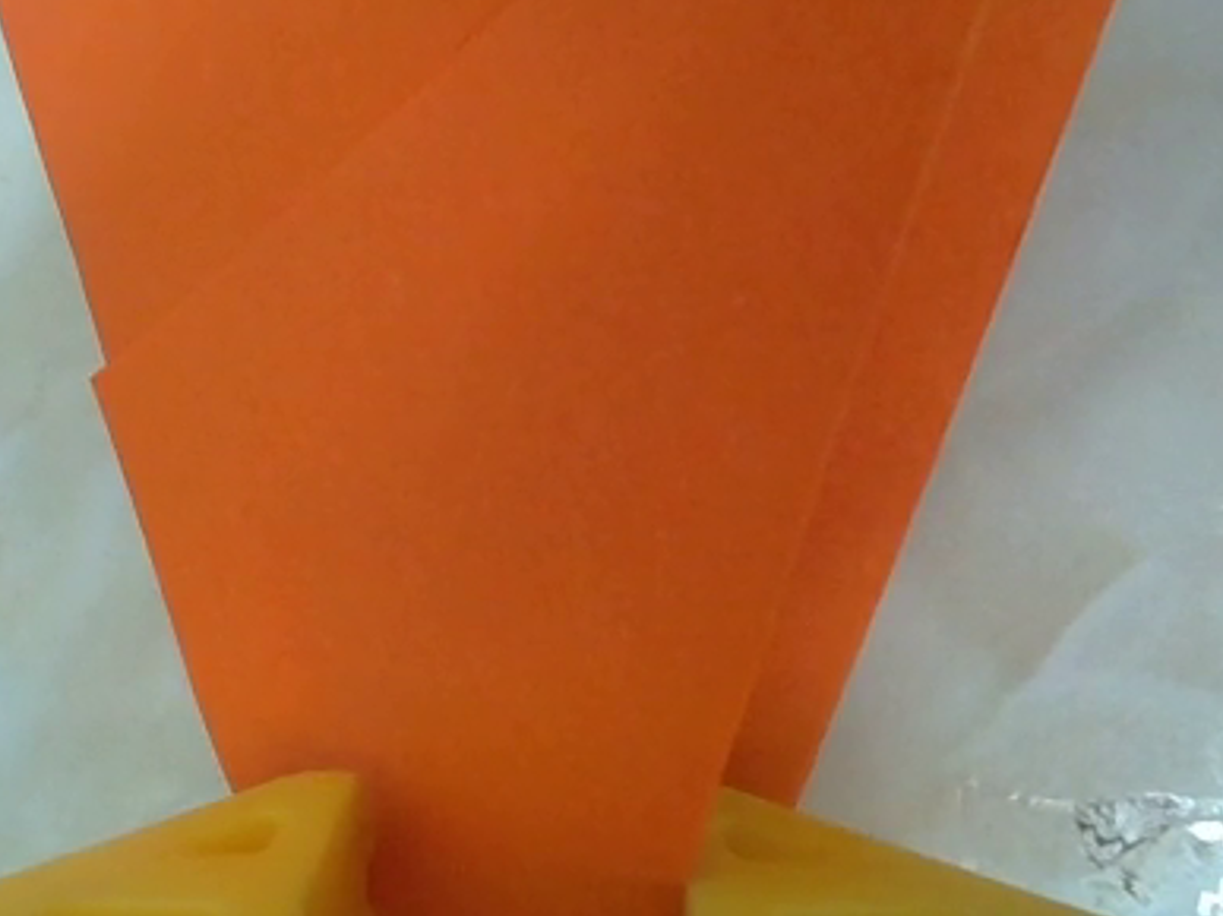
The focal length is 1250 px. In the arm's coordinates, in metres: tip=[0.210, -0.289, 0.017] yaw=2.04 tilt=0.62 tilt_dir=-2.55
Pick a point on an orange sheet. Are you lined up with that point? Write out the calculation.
Orange sheet: pixel (475, 443)
Where the gripper would land if lowered vertically: (505, 837)
Offset right in the picture ≈ -0.002 m
Offset up in the picture ≈ 0.029 m
Picture right, in the arm's axes = (cos(yaw), sin(yaw)) = (cos(2.04), sin(2.04)) = (-0.452, 0.892)
Picture up, in the arm's axes = (-sin(yaw), cos(yaw)) = (-0.892, -0.452)
Move = offset right * picture right + offset up * picture up = -0.002 * (-0.452, 0.892) + 0.029 * (-0.892, -0.452) = (-0.025, -0.015) m
Goal = tip + move = (0.210, -0.289) + (-0.025, -0.015) = (0.185, -0.304) m
Length of the move = sqrt((-0.025)^2 + (-0.015)^2) = 0.029 m
Lined up (within 0.02 m)? 0.029 >= 0.02, so no
